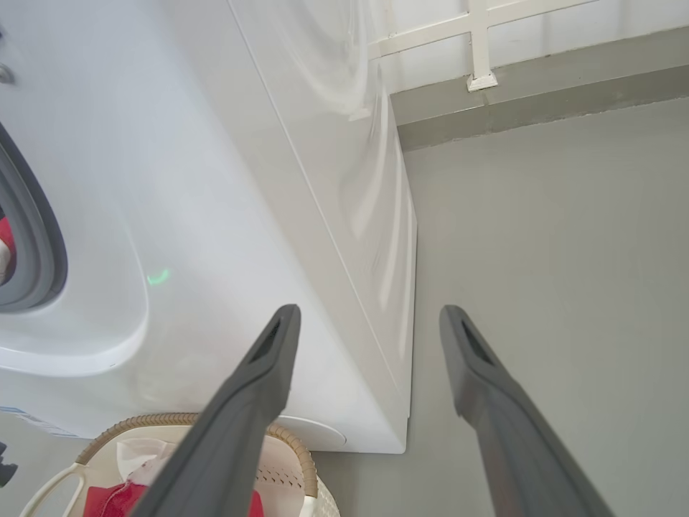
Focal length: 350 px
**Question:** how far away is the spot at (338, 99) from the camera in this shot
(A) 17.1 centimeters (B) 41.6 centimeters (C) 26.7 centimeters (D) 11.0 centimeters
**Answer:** (C)

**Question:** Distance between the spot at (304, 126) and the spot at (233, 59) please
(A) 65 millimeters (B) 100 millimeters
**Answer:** (A)

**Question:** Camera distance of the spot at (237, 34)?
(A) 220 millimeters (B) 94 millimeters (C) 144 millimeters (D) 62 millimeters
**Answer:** (C)

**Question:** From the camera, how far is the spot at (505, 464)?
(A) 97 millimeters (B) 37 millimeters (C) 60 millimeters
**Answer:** (C)

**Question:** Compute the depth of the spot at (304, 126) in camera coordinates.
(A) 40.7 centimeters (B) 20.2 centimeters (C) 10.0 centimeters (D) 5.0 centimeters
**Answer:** (B)

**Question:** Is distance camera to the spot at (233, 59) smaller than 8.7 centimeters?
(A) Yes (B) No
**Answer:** (B)

